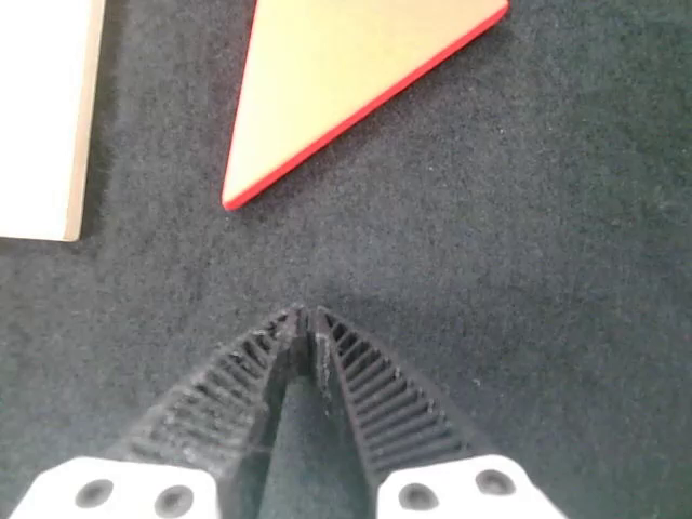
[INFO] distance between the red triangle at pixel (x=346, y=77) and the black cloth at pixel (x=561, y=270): 8.0 centimeters
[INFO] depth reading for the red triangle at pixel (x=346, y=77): 13.8 centimeters
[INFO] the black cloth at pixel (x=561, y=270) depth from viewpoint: 13.5 centimeters
